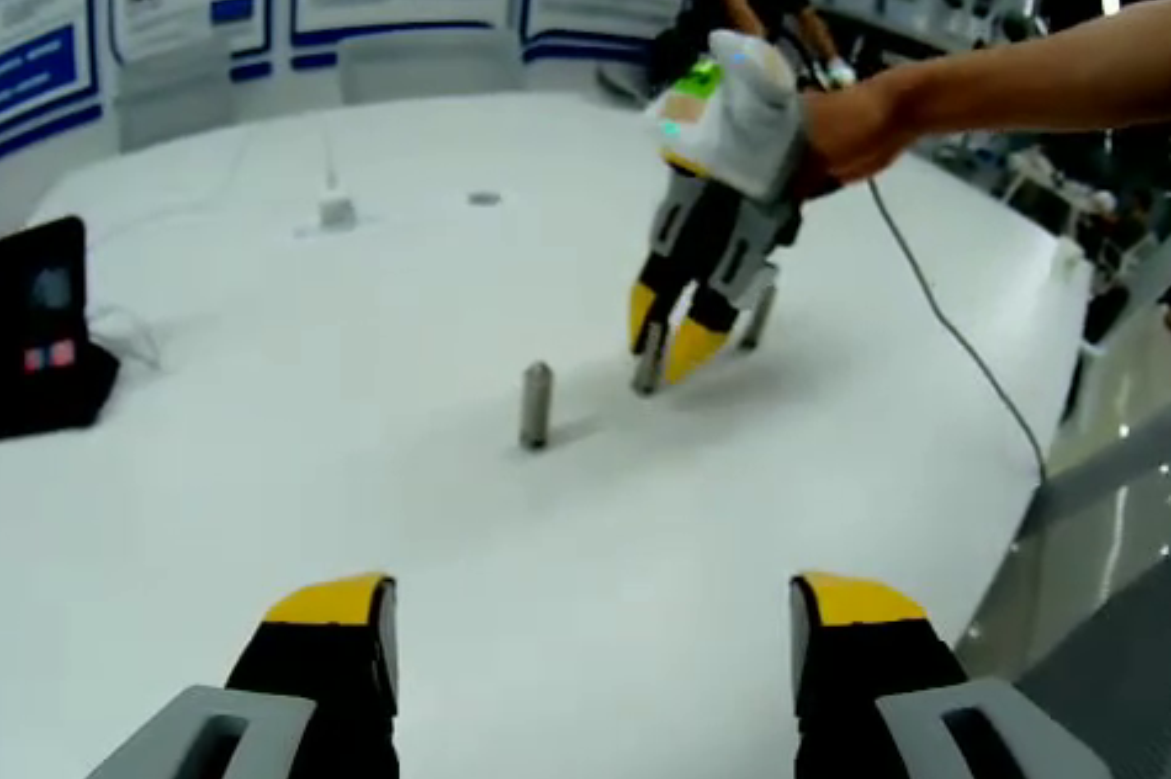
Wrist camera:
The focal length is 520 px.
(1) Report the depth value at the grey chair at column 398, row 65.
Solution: 0.946 m
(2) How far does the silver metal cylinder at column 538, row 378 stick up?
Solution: 0.057 m
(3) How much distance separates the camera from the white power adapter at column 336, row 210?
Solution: 0.456 m
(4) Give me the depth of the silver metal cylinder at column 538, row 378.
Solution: 0.268 m
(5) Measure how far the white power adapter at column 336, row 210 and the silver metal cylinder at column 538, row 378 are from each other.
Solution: 0.321 m
